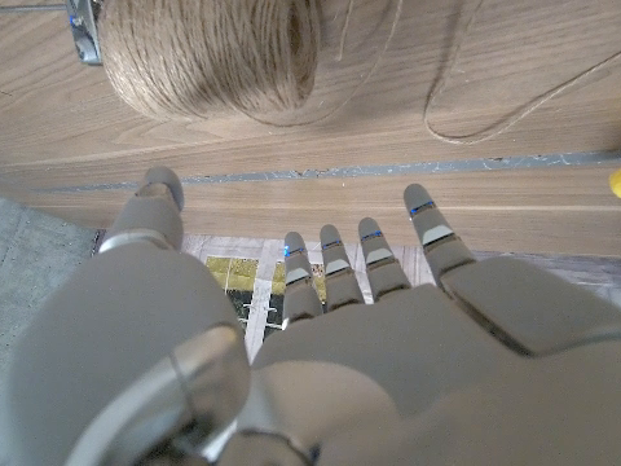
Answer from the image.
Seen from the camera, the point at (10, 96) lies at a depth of 28.5 cm.
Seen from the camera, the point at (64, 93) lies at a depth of 27.2 cm.
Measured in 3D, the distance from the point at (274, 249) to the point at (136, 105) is 49.3 cm.
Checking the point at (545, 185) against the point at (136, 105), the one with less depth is the point at (136, 105).
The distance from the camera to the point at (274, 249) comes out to 64.6 cm.
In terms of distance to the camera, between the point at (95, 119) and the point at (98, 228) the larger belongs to the point at (98, 228).
